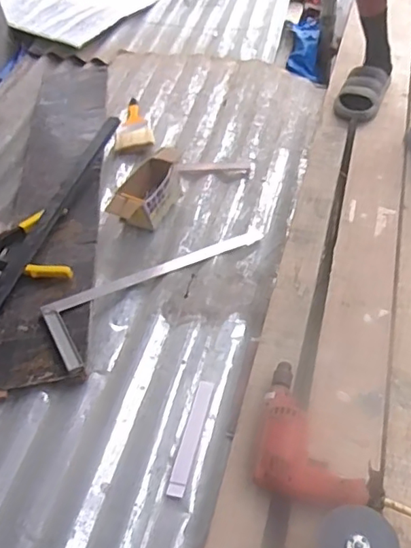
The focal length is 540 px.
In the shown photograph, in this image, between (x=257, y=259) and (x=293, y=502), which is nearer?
(x=293, y=502)

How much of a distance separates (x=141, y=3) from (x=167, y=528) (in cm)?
198.2

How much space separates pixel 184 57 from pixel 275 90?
1.176 ft

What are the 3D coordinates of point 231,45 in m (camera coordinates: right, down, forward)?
(0.094, -0.756, 1.871)

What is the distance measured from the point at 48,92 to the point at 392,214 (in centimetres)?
116.6

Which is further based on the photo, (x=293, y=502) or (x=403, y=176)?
(x=403, y=176)

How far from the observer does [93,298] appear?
1131 mm

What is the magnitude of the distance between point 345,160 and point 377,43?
0.394m

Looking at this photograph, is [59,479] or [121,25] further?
[121,25]

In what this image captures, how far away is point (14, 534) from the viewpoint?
803 millimetres

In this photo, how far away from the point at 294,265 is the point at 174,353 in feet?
1.039

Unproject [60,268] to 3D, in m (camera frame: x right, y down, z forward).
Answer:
(-0.307, -0.007, 1.165)

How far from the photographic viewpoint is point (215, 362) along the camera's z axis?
3.369 ft

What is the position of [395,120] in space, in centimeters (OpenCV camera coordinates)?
(51.3, -40.9, 145.5)

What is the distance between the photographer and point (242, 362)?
1.040 meters

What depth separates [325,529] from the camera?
2.136 ft

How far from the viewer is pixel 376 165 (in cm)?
132.3

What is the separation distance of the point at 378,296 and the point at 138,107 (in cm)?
96.5

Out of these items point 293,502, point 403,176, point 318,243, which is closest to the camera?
point 293,502

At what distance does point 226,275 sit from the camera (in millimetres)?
1167

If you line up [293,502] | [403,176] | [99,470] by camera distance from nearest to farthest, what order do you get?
[293,502] < [99,470] < [403,176]

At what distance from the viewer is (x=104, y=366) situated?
1024 millimetres

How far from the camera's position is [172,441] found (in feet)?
2.967
